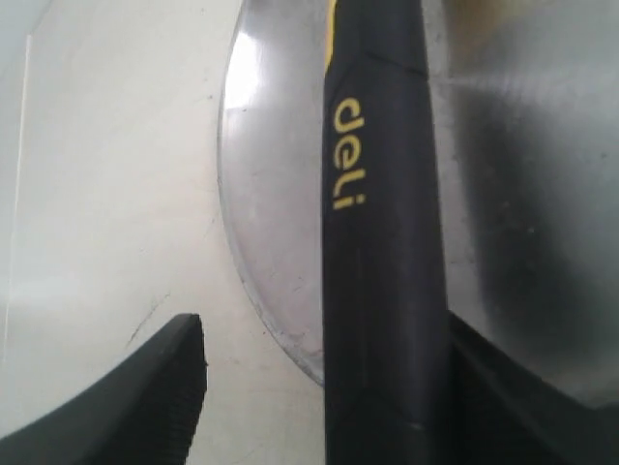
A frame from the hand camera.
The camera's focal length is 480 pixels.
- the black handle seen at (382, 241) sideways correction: 1.3 cm right
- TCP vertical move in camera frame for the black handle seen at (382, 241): up
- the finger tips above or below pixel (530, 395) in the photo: above
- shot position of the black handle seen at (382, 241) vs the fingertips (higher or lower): higher
